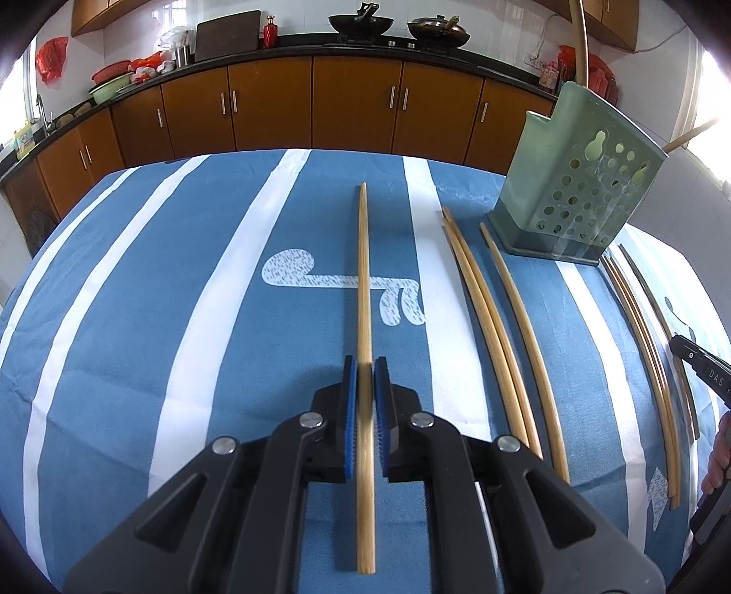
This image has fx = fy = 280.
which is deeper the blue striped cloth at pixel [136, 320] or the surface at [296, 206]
surface at [296, 206]
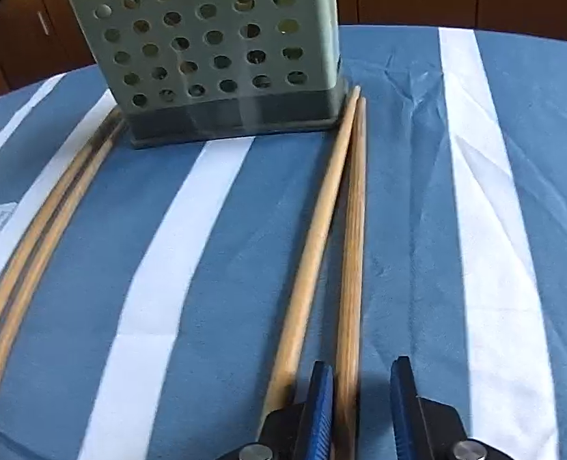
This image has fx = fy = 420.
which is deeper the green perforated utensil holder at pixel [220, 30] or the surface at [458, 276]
green perforated utensil holder at pixel [220, 30]
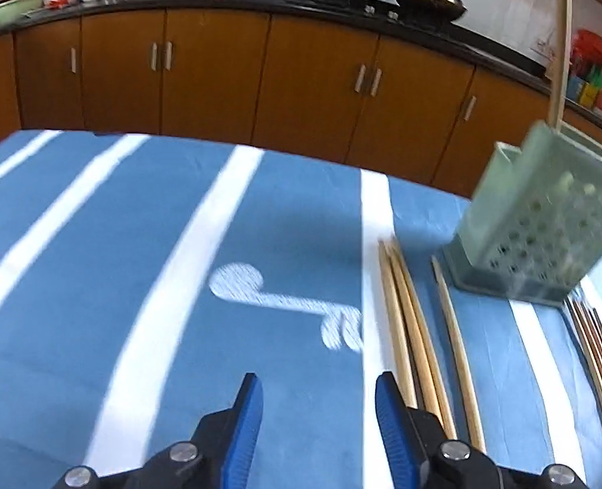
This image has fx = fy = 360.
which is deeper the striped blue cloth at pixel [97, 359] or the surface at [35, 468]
striped blue cloth at pixel [97, 359]
